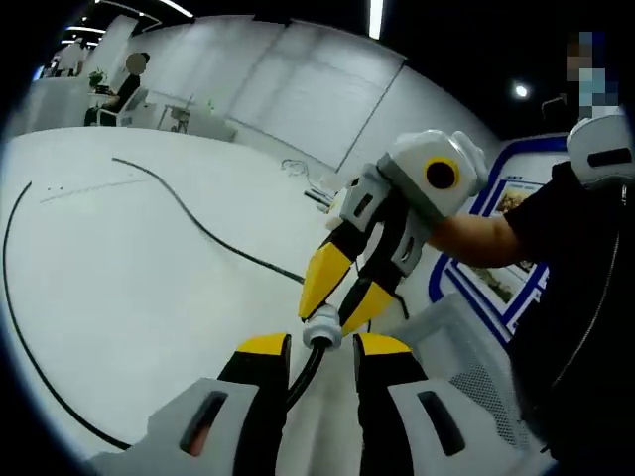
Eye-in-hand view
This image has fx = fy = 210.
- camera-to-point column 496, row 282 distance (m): 1.13
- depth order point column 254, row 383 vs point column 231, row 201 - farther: point column 231, row 201
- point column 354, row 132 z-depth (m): 2.11
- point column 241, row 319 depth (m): 0.23
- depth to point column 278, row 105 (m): 2.11
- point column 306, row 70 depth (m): 1.92
